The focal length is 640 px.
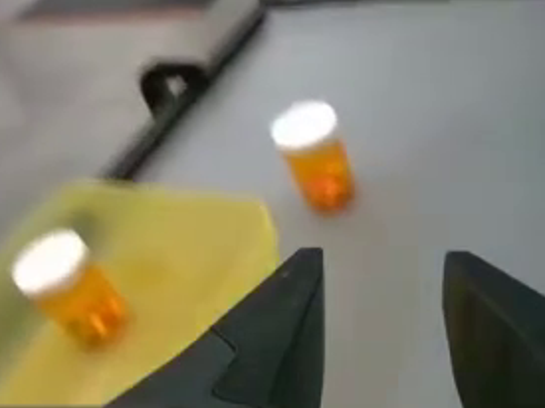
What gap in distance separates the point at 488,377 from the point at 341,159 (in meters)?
0.377

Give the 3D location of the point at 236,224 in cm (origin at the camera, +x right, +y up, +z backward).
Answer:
(-2.2, -1.3, -42.4)

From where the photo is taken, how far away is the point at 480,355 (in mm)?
85

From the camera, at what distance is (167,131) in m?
0.630

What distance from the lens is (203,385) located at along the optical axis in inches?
2.54

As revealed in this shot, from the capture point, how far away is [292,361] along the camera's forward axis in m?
0.071

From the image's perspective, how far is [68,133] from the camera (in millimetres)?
2639

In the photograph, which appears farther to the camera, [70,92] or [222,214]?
[70,92]

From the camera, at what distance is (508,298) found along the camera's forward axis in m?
0.084

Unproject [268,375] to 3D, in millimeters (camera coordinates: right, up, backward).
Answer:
(0, -17, -66)

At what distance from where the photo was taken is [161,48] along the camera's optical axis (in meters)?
2.884

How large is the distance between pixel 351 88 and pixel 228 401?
0.540 meters

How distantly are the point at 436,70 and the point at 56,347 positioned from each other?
1.245 feet

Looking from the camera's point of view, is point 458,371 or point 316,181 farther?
point 316,181

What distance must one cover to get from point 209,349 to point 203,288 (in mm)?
400

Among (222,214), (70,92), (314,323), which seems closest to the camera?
(314,323)

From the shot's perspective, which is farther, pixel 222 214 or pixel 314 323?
pixel 222 214

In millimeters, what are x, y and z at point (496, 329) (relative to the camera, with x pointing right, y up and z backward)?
(28, -16, -80)

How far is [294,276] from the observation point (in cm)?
9.4

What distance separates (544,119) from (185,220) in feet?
0.896

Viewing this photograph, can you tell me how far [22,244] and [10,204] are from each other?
2.080 m

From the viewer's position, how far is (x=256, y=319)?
79mm

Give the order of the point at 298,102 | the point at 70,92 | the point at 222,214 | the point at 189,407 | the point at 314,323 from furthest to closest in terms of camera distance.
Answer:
the point at 70,92
the point at 298,102
the point at 222,214
the point at 314,323
the point at 189,407
